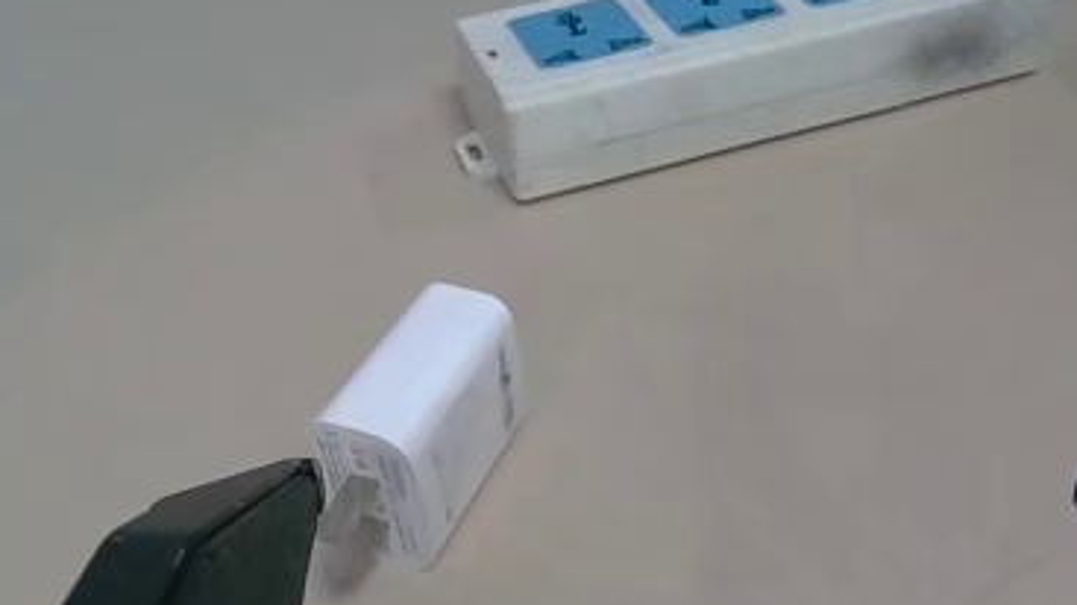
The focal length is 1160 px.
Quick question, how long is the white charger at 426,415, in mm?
I'd guess 58 mm.
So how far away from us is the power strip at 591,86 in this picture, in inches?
Maybe 11.9 in.
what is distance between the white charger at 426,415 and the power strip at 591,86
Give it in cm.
Somewhere around 12.1 cm.
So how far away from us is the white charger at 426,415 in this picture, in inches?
That's 8.8 in.
